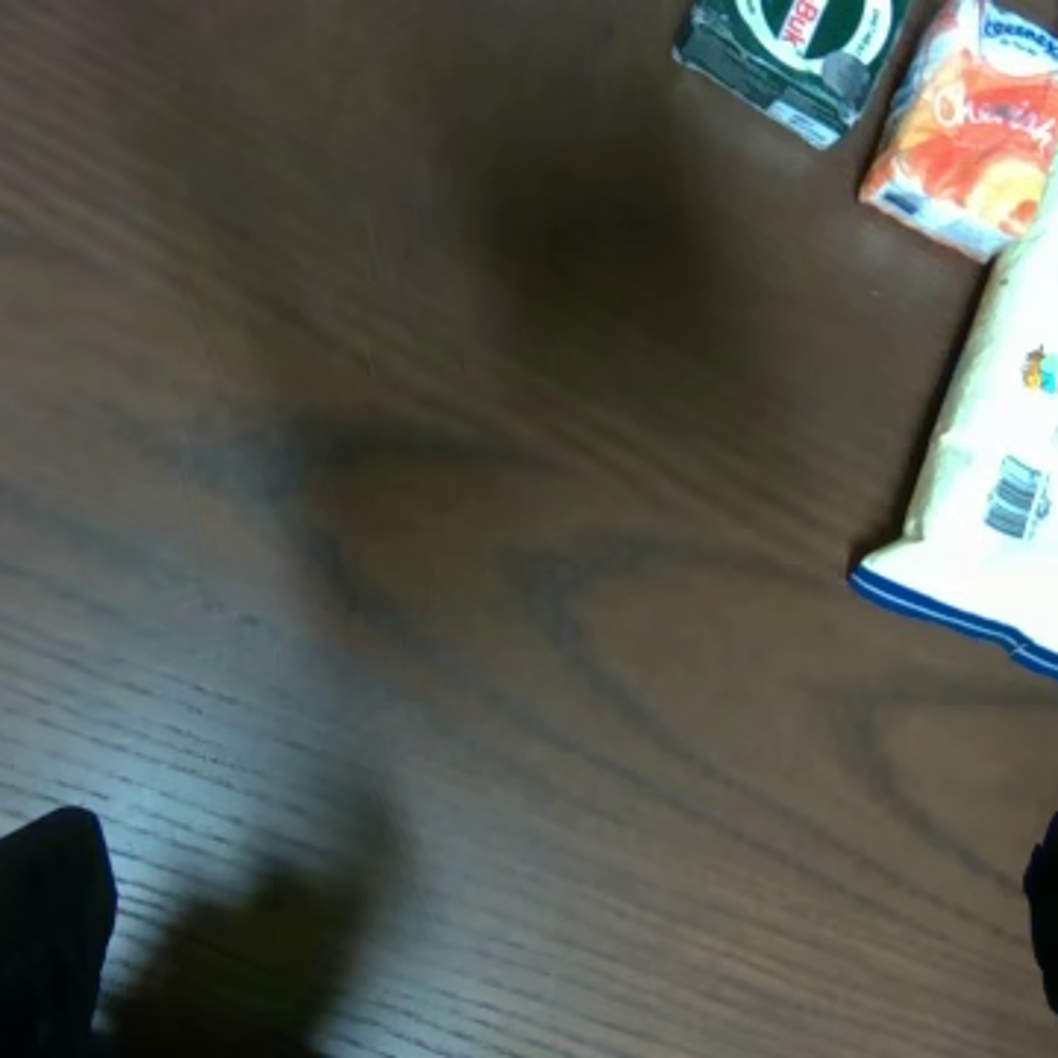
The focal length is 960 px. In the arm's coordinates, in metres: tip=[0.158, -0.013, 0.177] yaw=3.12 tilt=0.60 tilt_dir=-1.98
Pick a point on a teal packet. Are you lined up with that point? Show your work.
Teal packet: at (794, 54)
Where the gripper would land, going straight down: (395, 705)
Gap right in the picture ≈ 0.113 m
Gap up in the picture ≈ 0.198 m
Picture right, in the arm's axes = (cos(yaw), sin(yaw)) = (cos(3.12), sin(3.12)) = (-1.000, 0.022)
Picture up, in the arm's axes = (-sin(yaw), cos(yaw)) = (-0.022, -1.000)
Move = gap right · picture right + gap up · picture up = 0.113 · (-1.000, 0.022) + 0.198 · (-0.022, -1.000) = (-0.117, -0.196) m
New position = tip + move = (0.158, -0.013) + (-0.117, -0.196) = (0.041, -0.209) m
Distance to move = √((-0.117)² + (-0.196)²) = 0.228 m
Lined up (within 0.02 m)? 0.228 ≥ 0.02, so no
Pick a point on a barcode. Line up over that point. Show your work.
Barcode: at (1015, 504)
Where the gripper would land, going straight down: (395, 705)
Gap right in the picture ≈ 0.186 m
Gap up in the picture ≈ 0.062 m
Picture right, in the arm's axes = (cos(yaw), sin(yaw)) = (cos(3.12), sin(3.12)) = (-1.000, 0.022)
Picture up, in the arm's axes = (-sin(yaw), cos(yaw)) = (-0.022, -1.000)
Move = gap right · picture right + gap up · picture up = 0.186 · (-1.000, 0.022) + 0.062 · (-0.022, -1.000) = (-0.187, -0.058) m
New position = tip + move = (0.158, -0.013) + (-0.187, -0.058) = (-0.029, -0.071) m
Distance to move = √((-0.187)² + (-0.058)²) = 0.196 m
Already lined up (within 0.02 m)? 0.196 ≥ 0.02, so no
